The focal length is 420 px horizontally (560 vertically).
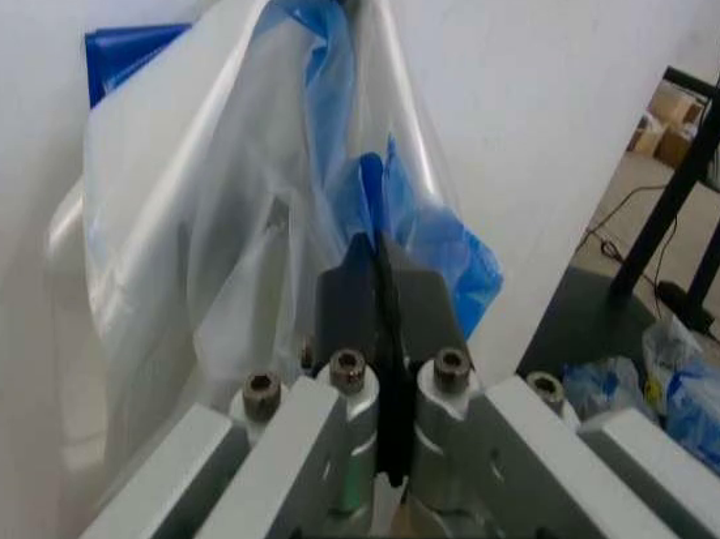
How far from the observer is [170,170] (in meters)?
0.196

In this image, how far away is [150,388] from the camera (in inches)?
8.61

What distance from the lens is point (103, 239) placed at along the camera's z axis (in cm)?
18.7

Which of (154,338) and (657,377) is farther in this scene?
(657,377)

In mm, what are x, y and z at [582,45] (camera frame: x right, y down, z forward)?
(226, -172, 437)

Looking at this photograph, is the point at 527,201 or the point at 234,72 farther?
the point at 527,201

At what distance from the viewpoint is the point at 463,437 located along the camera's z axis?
0.270 ft

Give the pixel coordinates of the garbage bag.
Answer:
(248, 204)

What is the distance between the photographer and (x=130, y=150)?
19.8cm

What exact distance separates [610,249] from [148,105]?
1.881 m

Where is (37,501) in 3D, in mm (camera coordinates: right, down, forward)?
(-263, 142, 326)

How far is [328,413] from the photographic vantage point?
0.074 m

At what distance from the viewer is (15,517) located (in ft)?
1.053

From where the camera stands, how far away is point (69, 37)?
8.33 inches

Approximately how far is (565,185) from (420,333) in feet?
1.689

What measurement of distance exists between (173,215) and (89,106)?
0.089 metres

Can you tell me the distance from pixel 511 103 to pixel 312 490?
412 mm

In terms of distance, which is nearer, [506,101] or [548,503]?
[548,503]
